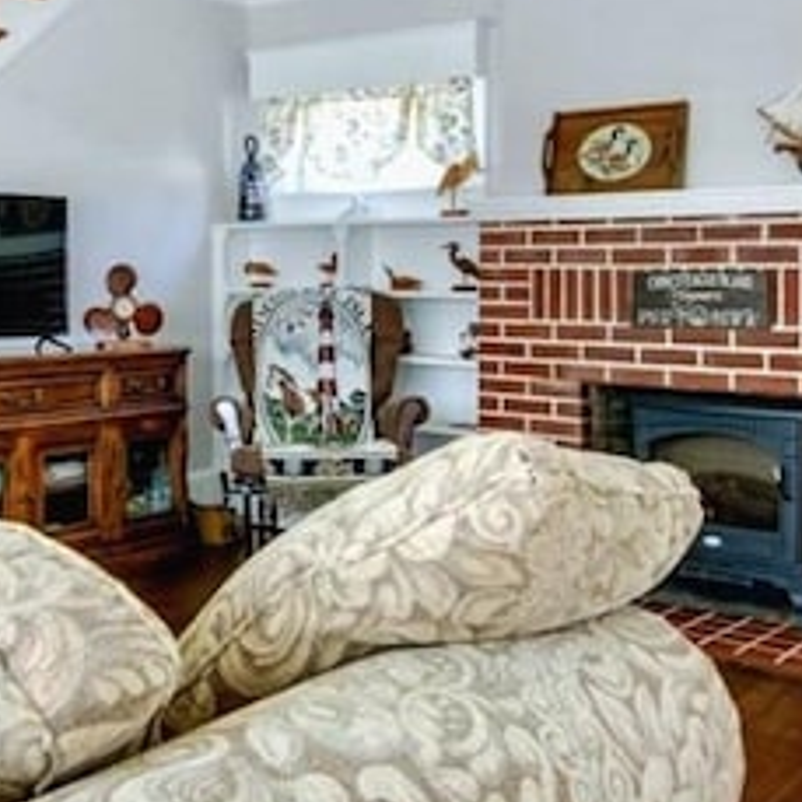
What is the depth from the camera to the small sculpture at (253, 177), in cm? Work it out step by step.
Edge pixels: (251, 133), (250, 222)
Physical span across the line of sight ≈ 38.4 cm
Span in the image = √((251 - 250)² + (222 - 133)²) = 89 px
Focal length ≈ 1360 px
Distance = focal length · physical span / span in the image = 1360 · 38.4 / 89 = 586.8 cm
